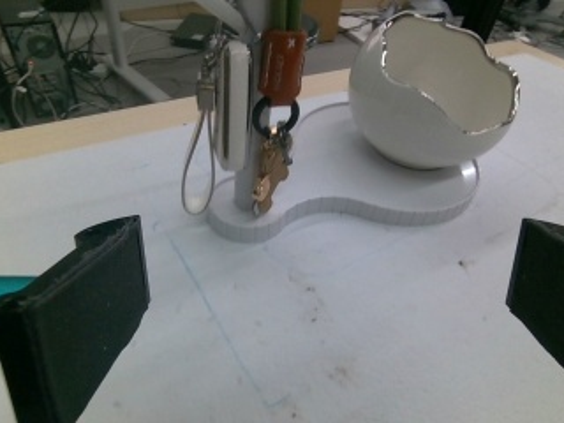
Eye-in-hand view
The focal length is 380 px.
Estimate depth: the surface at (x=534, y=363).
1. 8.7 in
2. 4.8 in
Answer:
1.
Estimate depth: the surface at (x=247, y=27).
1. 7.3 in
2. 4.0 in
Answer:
1.
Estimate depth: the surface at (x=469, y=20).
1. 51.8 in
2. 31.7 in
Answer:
1.
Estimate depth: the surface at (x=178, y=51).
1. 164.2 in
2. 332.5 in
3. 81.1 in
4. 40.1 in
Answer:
3.
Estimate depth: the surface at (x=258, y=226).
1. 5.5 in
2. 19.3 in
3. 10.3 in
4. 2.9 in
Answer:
3.
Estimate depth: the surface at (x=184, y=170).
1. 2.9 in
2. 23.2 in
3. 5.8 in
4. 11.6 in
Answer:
4.
